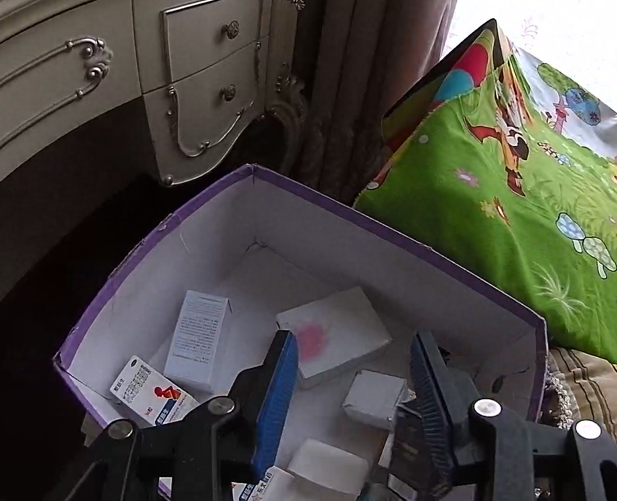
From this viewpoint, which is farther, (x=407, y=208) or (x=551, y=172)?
(x=551, y=172)

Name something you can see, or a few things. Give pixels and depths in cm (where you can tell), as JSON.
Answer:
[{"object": "purple carton", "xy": [471, 279], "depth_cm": 25.8}, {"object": "cream carved dresser", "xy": [74, 83], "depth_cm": 30.4}, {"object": "black box", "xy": [415, 463]}]

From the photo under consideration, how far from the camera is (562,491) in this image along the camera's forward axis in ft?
0.156

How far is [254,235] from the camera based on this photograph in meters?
0.386

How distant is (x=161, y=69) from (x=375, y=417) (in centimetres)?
46.6

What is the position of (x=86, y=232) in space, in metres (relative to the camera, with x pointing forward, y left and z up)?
(0.941, 0.701, 0.053)

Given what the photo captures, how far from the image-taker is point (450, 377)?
8.9 centimetres

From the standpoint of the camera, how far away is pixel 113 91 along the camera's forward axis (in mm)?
355

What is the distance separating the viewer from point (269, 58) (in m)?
0.589

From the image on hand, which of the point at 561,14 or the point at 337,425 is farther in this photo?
the point at 561,14

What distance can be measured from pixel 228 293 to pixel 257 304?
3.4 centimetres

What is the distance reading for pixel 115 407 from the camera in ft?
0.810

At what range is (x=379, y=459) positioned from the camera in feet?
0.845

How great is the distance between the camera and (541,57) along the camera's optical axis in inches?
22.57

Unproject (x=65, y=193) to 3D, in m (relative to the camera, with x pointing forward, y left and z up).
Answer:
(0.824, 0.707, 0.157)

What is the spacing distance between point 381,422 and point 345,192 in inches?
27.23

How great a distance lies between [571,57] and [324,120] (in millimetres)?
603

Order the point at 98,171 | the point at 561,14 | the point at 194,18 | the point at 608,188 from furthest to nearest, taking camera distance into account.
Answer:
1. the point at 98,171
2. the point at 561,14
3. the point at 608,188
4. the point at 194,18
